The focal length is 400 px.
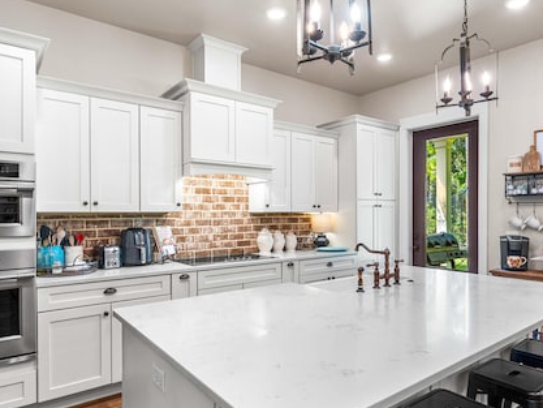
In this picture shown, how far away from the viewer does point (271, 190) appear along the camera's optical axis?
4.23m

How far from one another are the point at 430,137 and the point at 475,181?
0.78 m

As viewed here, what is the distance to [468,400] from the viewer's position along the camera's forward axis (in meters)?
1.45

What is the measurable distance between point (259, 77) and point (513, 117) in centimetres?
262

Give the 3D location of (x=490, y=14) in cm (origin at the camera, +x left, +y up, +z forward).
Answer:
(-178, 153, 335)

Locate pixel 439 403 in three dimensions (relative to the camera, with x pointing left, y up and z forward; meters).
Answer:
(-0.61, -0.73, 1.43)

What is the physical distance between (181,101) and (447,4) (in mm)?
2277

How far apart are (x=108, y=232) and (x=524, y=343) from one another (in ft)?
10.0

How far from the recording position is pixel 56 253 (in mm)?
2950

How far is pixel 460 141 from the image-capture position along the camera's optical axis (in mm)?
4544

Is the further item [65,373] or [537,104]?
[537,104]

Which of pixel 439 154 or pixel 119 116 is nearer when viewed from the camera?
pixel 119 116

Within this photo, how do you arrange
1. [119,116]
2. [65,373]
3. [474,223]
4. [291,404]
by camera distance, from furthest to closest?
1. [474,223]
2. [119,116]
3. [65,373]
4. [291,404]

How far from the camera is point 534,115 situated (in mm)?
3836

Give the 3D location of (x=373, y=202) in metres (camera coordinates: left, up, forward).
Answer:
(-1.18, 0.01, 4.68)

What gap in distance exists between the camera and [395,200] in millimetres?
4943

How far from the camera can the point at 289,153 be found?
4383mm

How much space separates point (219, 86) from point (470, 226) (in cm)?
302

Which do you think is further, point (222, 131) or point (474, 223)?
point (474, 223)

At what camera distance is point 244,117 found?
3.84 meters

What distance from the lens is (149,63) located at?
12.3 ft

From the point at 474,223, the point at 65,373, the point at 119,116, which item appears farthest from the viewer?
the point at 474,223

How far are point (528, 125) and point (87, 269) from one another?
162 inches
